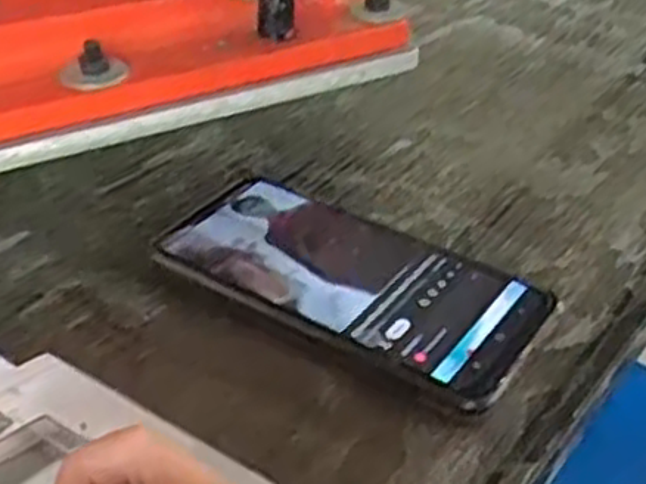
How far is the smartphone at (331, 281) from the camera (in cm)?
39.8
